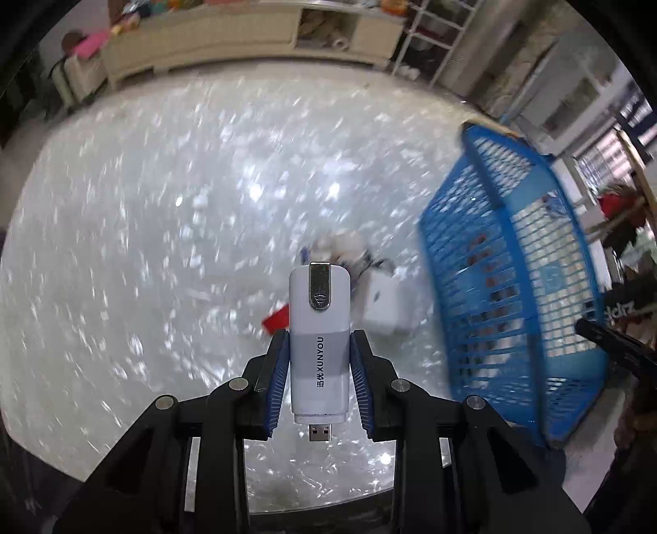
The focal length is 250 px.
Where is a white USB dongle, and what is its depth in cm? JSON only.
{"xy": [319, 328], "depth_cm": 11.4}
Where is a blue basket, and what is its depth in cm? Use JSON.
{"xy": [513, 287], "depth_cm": 15.1}
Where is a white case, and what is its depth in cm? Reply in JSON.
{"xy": [384, 306], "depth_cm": 22.3}
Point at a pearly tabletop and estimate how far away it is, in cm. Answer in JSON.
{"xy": [164, 246], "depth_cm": 23.1}
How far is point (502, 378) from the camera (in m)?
0.160
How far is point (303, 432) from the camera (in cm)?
20.3
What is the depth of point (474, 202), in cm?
18.5
